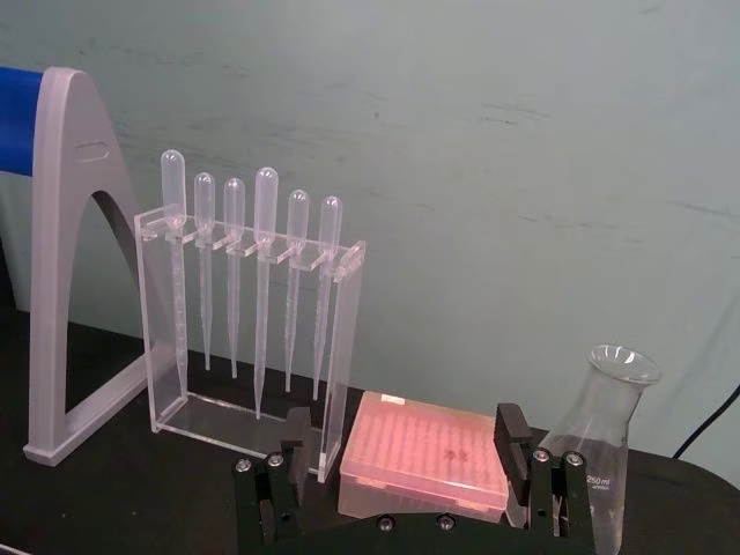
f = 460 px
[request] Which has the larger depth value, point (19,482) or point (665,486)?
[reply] point (665,486)
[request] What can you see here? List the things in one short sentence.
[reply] There is a clear rack of plastic droppers, a pink-lidded box, a glass flask, a grey stand with a blue part, a black cable and the gripper's jaws.
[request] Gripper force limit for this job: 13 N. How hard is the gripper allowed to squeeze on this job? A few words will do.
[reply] Up to 13 N.
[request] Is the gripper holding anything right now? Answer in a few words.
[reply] No, it looks empty.
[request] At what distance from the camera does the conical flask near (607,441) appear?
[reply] 288 millimeters
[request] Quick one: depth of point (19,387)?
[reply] 408 millimeters
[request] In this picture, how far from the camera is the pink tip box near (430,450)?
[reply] 327 millimeters
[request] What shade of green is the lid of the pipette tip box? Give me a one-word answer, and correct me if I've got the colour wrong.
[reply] Pink
